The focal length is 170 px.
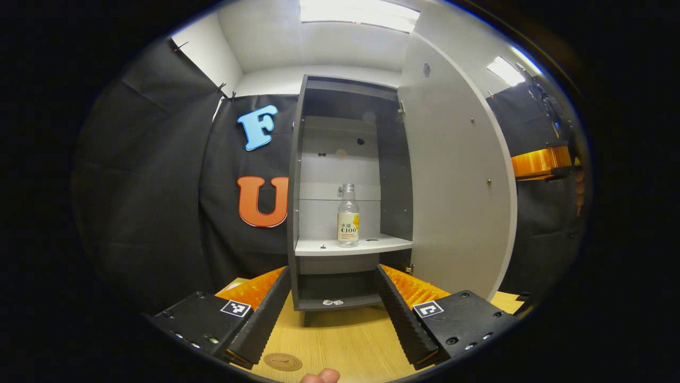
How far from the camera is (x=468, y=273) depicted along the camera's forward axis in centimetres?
21.7

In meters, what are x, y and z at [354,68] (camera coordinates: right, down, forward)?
(0.144, -1.311, 1.159)

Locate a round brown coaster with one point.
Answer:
(283, 361)

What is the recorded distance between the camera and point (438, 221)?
33.2cm

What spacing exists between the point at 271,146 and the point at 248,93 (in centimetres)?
67.5

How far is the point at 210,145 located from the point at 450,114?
1.081m

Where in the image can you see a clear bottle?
(347,215)

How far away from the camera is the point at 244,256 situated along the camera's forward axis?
0.754 m

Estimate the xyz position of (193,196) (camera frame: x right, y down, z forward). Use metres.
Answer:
(-0.746, 0.016, 0.637)

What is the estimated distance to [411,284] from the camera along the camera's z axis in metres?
0.104

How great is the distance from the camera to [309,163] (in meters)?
0.649

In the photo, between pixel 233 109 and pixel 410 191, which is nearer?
pixel 410 191

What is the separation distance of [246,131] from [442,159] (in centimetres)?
96.8

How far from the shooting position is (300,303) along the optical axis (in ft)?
1.342

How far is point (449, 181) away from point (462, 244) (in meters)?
0.150

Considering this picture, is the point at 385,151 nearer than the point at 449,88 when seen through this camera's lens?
No

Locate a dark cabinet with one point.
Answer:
(295,176)

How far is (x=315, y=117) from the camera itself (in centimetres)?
66.5

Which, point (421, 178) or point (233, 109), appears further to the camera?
point (233, 109)

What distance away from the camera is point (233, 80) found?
861mm
